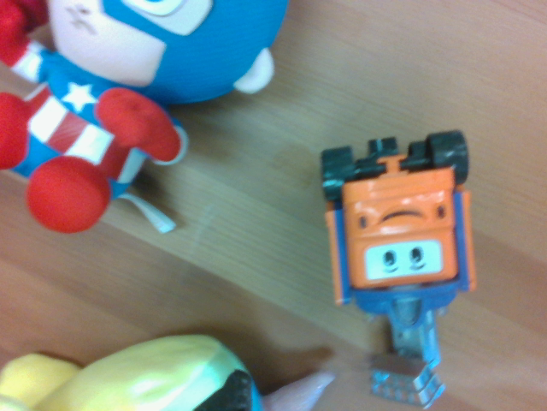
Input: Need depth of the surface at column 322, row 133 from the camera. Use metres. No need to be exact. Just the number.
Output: 0.25
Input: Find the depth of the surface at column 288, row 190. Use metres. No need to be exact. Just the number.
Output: 0.25
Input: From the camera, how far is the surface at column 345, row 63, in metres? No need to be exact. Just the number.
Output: 0.24
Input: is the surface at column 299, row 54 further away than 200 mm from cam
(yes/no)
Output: yes
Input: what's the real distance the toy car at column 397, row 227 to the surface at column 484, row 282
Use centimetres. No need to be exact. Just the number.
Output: 9
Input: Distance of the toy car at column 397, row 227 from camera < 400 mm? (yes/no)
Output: yes
